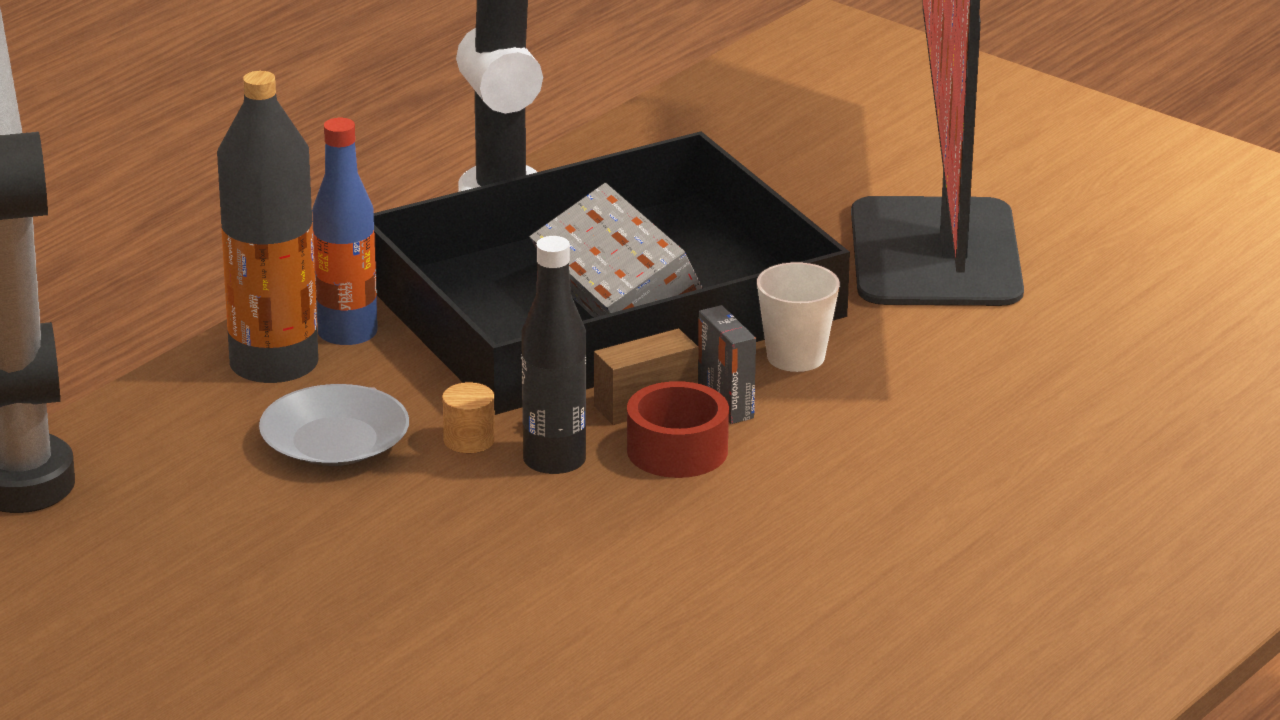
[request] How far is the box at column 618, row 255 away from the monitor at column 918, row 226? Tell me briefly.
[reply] Best guess: 0.37 m.
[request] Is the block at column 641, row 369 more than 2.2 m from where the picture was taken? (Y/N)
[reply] Y
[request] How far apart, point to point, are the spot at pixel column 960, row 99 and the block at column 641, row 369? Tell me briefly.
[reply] Straight line: 0.40 m.
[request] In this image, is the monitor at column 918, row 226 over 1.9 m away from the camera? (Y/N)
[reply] Y
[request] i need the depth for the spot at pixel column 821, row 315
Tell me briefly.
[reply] 3.63 m from the camera.
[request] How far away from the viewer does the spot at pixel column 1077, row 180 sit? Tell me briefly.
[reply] About 4.02 m from the camera.
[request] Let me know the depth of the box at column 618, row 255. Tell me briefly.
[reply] Roughly 3.71 m from the viewpoint.
